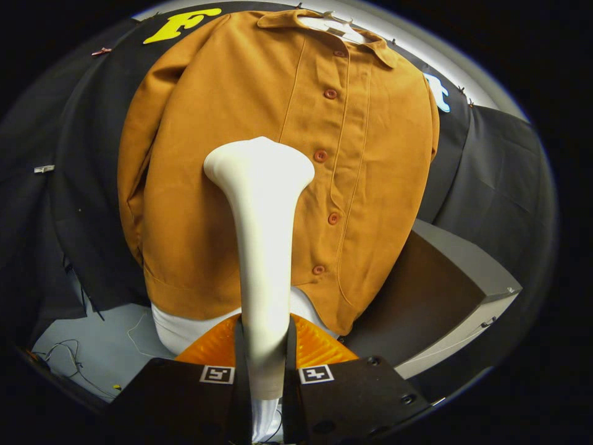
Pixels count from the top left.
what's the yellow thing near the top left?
It's a yellow letter F.
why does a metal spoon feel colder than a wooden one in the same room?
Metal conducts heat away from your hand faster than wood does.
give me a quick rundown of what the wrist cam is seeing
A brownish-orange button-up garment hangs open to view in front of black fabric, with a yellow letter F at upper left and a light blue letter at the right. A smooth white tool with a flared end extends up from the gripper in front of it. Two small black-and-white markers sit on the gripper near the bottom.
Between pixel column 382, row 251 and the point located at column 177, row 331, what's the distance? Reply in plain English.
Measured in 3D, the distance from pixel column 382, row 251 to the point located at column 177, row 331 is 12.9 inches.
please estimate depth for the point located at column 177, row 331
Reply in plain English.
By my estimate, the point located at column 177, row 331 is 8.8 inches from the camera.
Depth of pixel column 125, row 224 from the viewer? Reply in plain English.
In camera coordinates, pixel column 125, row 224 has a depth of 8.3 inches.
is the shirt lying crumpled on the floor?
No, it's hanging upright.
